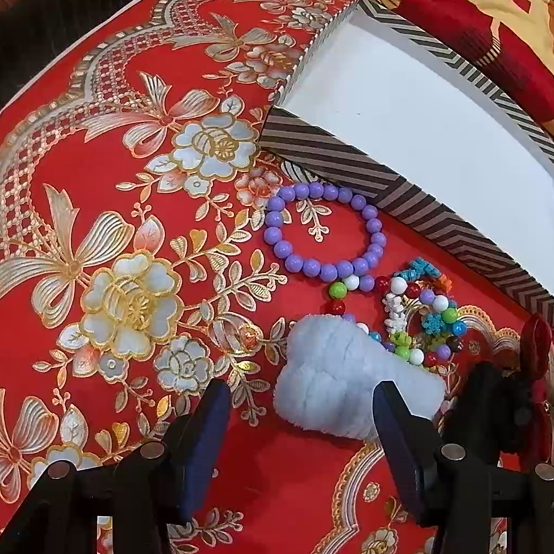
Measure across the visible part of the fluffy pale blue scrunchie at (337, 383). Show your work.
True span ≈ 4.4 cm
Opposite edges: (348, 438), (373, 339)
Span in the image = √((373 − 348)² + (438 − 339)²) = 102 px
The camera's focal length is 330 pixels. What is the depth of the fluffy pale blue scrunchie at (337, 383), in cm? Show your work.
Distance from the camera = focal length × true span / span in the image = 330 × 4.4 / 102 = 14.2 cm
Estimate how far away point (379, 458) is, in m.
0.171
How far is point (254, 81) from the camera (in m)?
0.189
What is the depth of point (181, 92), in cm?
17.0
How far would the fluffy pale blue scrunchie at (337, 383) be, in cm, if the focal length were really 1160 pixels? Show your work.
Distance from the camera = focal length × true span / span in the image = 1160 × 4.4 / 102 = 50.0 cm
